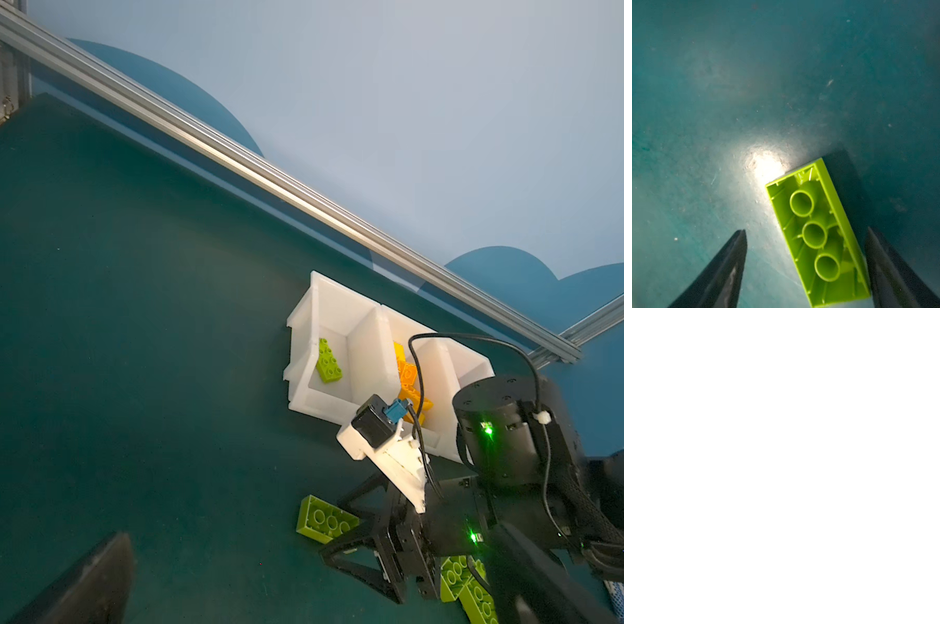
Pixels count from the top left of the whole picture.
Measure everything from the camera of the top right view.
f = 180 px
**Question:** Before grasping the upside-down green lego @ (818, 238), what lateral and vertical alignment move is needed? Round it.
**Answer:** Right 1 cm / up 0 cm

